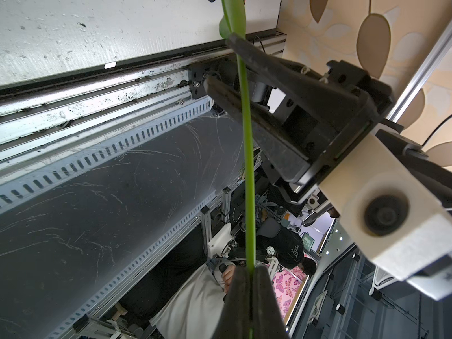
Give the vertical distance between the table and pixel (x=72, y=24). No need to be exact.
0.00 metres
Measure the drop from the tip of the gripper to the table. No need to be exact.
0.33 metres
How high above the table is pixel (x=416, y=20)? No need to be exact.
0.32 metres
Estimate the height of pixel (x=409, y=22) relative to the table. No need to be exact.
0.31 metres
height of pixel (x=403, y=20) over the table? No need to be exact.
0.30 metres
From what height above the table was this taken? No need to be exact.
0.34 metres
